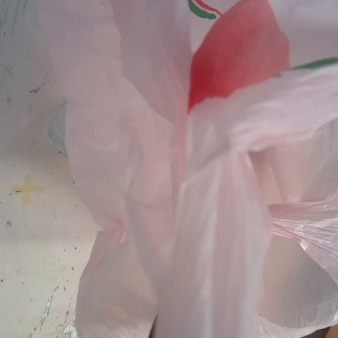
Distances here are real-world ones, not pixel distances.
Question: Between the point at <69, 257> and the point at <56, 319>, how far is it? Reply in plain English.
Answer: Roughly 49 mm in a straight line.

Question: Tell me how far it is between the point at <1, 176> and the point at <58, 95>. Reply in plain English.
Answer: approx 87 mm

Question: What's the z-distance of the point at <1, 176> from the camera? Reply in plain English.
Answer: About 232 mm.

